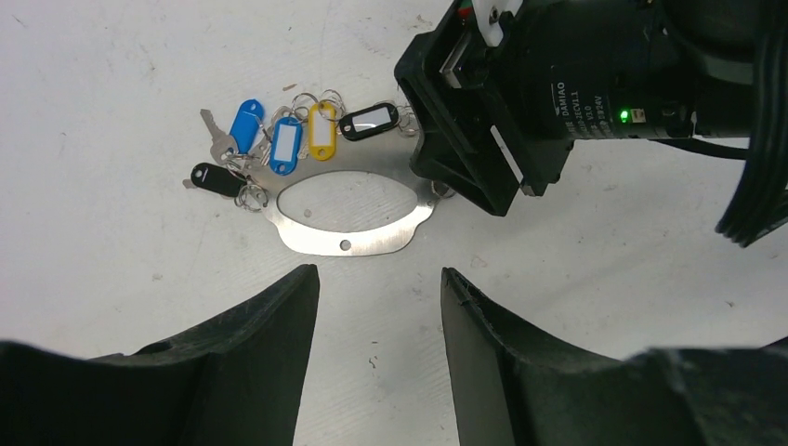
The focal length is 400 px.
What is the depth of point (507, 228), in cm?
32.1
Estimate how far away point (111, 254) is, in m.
0.34
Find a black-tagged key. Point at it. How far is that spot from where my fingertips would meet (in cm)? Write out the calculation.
Where the fingertips would meet: pixel (377, 273), depth ~ 14.9 cm
Black-tagged key: pixel (215, 178), depth ~ 33.2 cm
Forward = object depth - fingertip depth = 33.2 - 14.9 = 18.3 cm
Right of the fingertips ~ -14.1 cm
Down from the fingertips ~ -5.8 cm
Straight-line distance = sqrt(forward**2 + right**2 + down**2) = sqrt(18.3**2 + (-14.1)**2 + (-5.8)**2) = 23.8 cm
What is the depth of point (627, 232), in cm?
31.5
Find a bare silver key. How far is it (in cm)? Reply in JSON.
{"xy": [225, 146], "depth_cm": 33.9}
